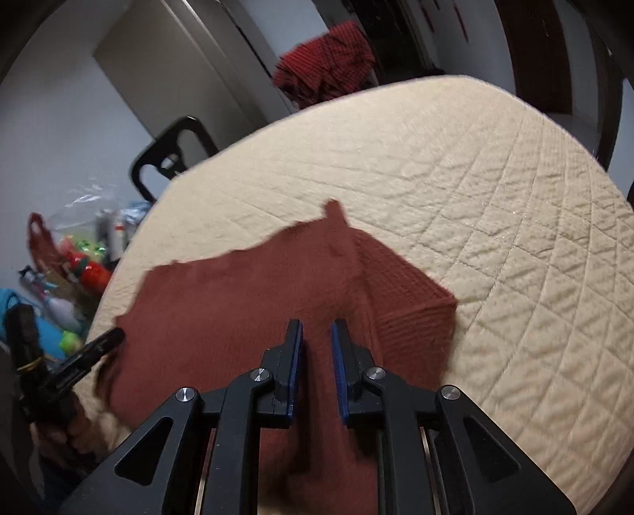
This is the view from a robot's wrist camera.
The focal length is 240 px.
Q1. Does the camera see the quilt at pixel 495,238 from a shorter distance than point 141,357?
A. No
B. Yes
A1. B. Yes

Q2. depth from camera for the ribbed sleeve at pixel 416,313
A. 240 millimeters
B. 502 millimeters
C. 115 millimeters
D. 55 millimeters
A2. C. 115 millimeters

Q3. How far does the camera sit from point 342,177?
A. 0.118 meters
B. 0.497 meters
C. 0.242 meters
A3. C. 0.242 meters

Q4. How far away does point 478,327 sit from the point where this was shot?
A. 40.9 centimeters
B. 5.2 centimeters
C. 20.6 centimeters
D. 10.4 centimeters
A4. D. 10.4 centimeters

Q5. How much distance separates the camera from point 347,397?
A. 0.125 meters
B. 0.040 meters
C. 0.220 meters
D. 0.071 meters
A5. D. 0.071 meters

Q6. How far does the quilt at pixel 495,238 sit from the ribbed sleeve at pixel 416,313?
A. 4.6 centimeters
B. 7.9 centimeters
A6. B. 7.9 centimeters

